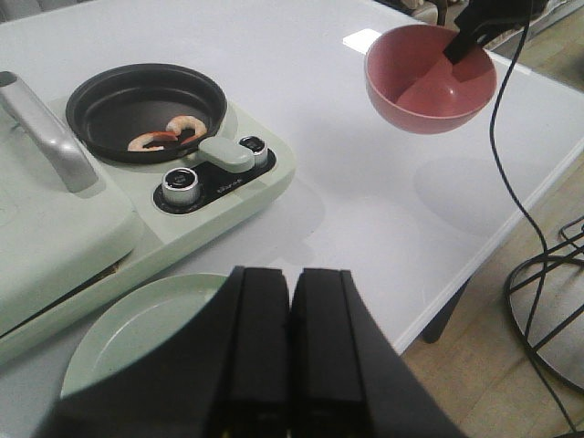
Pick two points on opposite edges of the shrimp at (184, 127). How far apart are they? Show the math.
Actual size: about 3.3 cm
Endpoints: (174, 133), (200, 120)
Apparent size = sqrt((200 - 174)^2 + (133 - 120)^2) = 29 px
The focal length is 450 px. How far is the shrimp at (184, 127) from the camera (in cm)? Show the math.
Distance = focal length * actual size / apparent size = 450 * 3.3 / 29 = 51.2 cm
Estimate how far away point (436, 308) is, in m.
0.43
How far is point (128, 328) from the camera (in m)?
0.38
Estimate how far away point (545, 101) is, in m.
0.71
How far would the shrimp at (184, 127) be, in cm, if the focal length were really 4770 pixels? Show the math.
Distance = focal length * actual size / apparent size = 4770 * 3.3 / 29 = 542.8 cm
